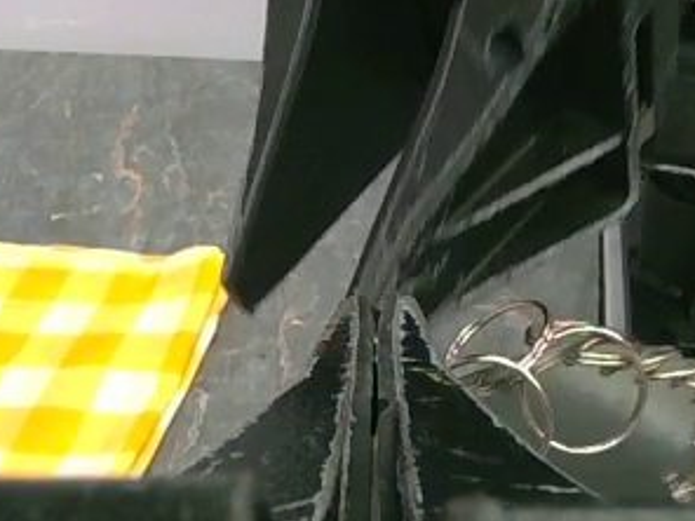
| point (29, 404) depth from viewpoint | 0.433 metres |
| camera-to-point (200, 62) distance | 0.741 metres |
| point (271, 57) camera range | 0.201 metres |
